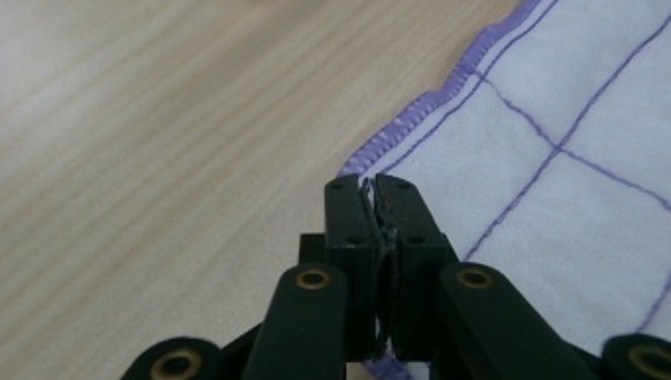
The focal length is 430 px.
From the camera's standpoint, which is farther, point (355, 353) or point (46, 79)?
point (46, 79)

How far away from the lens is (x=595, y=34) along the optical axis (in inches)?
6.26

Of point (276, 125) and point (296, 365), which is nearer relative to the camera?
point (296, 365)

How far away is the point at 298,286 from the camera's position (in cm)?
6.9

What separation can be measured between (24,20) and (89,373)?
138 millimetres

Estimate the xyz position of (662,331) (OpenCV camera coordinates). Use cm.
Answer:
(8.8, 3.8, 11.5)

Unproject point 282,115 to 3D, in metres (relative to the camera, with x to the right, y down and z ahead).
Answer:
(-0.018, -0.025, 0.145)

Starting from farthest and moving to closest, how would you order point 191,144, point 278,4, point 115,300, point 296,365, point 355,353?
point 278,4 → point 191,144 → point 115,300 → point 355,353 → point 296,365

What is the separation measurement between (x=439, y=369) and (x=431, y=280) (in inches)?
0.59

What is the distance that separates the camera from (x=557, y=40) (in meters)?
0.158

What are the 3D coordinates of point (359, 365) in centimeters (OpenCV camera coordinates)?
(0.5, 3.7, 9.2)

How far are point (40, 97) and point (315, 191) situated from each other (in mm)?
105

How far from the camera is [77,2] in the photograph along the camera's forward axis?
0.167 metres

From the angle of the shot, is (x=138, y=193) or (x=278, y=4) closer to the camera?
(x=138, y=193)

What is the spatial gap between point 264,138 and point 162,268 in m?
0.051

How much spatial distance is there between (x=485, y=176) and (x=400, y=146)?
0.028 m

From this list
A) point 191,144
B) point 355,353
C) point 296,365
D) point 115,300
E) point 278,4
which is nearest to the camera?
point 296,365

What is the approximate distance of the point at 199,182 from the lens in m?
0.134

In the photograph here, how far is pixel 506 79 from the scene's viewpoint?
150 mm

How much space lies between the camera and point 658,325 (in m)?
0.116

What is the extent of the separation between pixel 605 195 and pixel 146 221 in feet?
0.462

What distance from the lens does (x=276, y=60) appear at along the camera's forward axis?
0.155m

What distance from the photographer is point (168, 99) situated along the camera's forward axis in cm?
14.8
